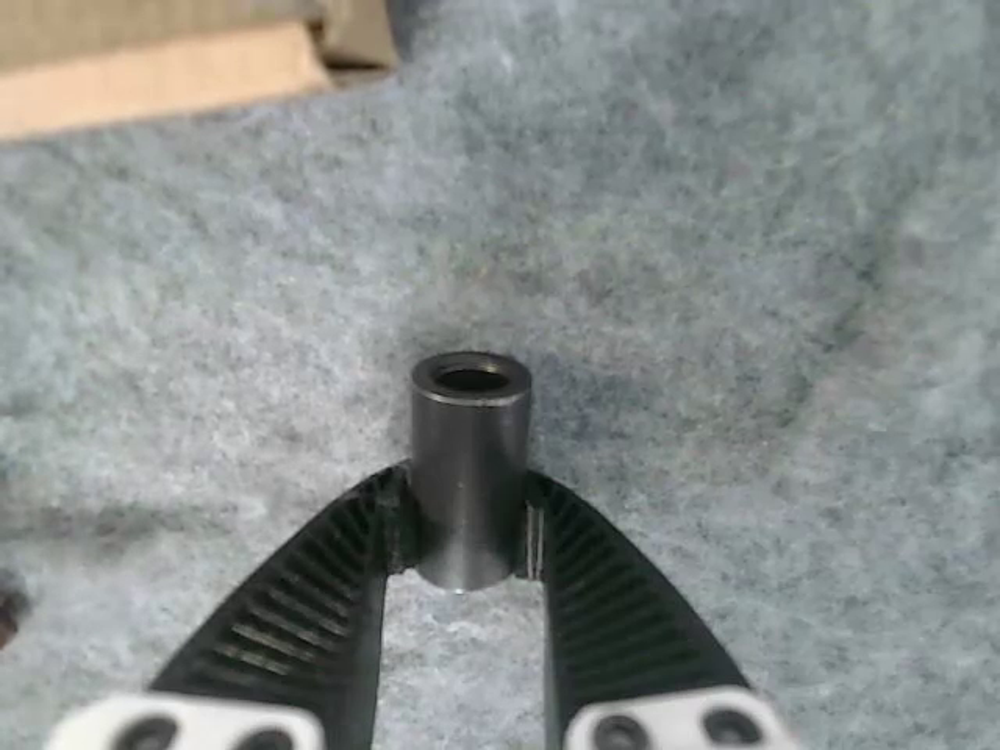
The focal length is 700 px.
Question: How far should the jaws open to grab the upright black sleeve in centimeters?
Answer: 1.8cm

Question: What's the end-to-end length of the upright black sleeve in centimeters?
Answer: 3.8cm

